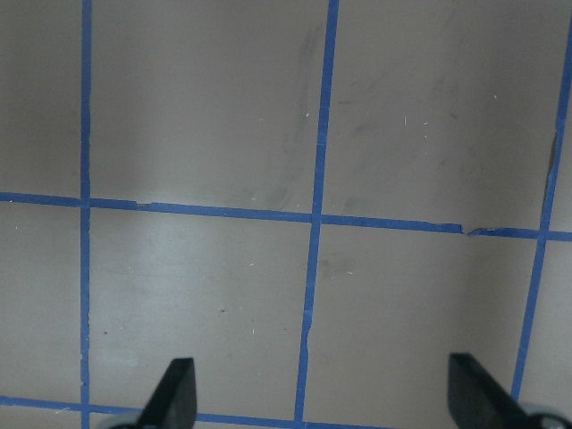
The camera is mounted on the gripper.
So how far away from us is the surface at (37, 206) in this picture in mm? No need to be exact. Answer in JSON.
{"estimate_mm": 438}
So how far away from us is the surface at (180, 290) in this picture in mm? No need to be exact. Answer in JSON.
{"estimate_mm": 450}
So how far away from us is the surface at (543, 20) in this picture in mm? No need to be exact. Answer in JSON.
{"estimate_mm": 400}
So how far away from us is the surface at (424, 222) in this picture in mm? No need to be exact. Answer in JSON.
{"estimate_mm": 434}
